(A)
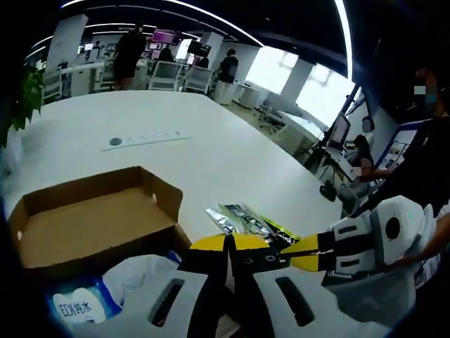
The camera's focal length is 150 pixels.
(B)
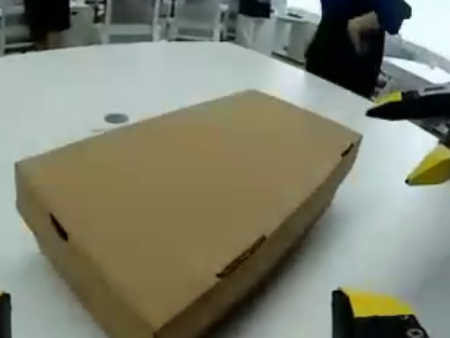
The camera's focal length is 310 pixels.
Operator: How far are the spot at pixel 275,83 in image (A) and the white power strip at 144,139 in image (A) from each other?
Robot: 5.1 meters.
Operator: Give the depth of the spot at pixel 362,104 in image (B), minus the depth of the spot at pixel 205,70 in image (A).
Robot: -1.8 meters.
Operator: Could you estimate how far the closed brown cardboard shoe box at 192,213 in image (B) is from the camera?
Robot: 0.2 meters.
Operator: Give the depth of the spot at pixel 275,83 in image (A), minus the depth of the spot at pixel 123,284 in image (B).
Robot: 4.2 meters.
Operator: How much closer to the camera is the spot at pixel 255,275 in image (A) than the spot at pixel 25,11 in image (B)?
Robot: 2.0 meters.
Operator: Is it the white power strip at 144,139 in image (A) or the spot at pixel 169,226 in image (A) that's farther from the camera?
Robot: The white power strip at 144,139 in image (A).
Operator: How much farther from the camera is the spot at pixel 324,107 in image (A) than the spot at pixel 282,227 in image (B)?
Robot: 3.3 meters.
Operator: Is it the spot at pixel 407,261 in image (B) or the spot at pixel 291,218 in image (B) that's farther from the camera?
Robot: The spot at pixel 407,261 in image (B).
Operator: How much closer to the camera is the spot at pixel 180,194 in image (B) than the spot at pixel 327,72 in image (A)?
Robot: 2.9 meters.
